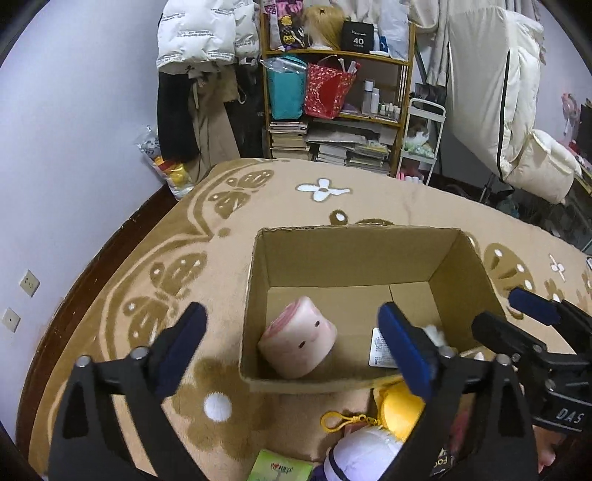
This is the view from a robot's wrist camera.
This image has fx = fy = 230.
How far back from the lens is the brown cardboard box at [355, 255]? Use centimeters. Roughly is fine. 25 centimeters
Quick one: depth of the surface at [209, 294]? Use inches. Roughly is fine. 12 inches
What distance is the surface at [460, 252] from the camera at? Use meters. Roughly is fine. 0.22 meters
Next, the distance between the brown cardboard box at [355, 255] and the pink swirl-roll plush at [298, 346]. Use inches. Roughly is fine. 5 inches
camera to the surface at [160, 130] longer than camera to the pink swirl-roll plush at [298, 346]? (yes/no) yes
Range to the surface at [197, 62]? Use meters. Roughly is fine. 0.58 meters
